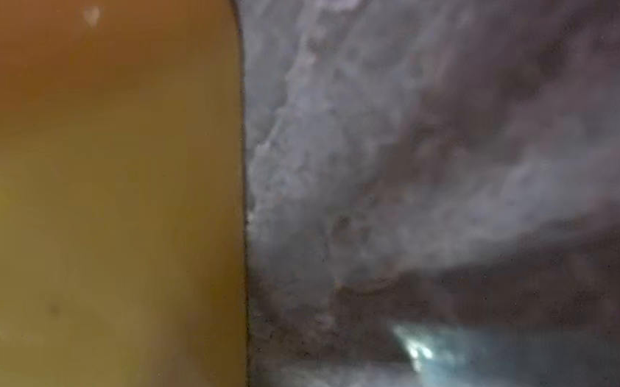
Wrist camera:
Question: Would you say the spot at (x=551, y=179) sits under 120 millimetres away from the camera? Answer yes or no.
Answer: Yes

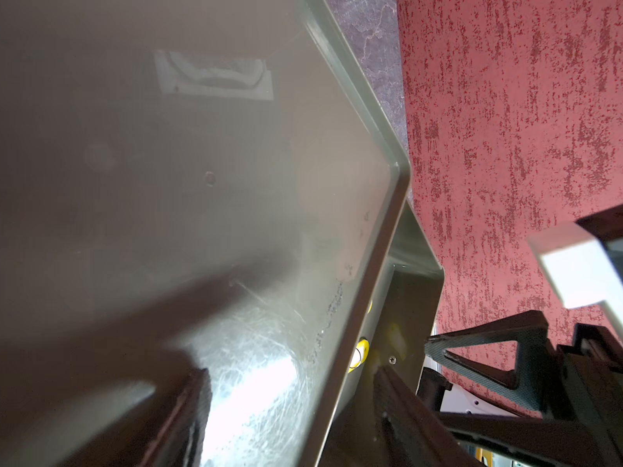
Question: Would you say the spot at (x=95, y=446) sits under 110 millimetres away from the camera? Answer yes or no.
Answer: Yes

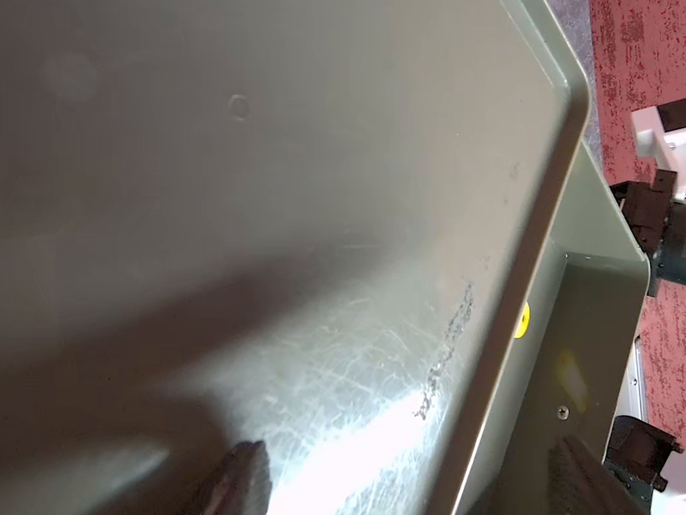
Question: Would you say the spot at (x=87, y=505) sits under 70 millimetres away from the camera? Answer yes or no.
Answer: No

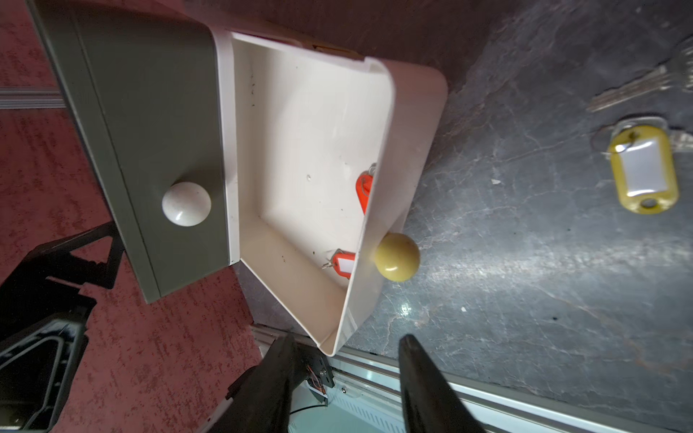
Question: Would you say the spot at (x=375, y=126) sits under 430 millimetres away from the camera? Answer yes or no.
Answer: Yes

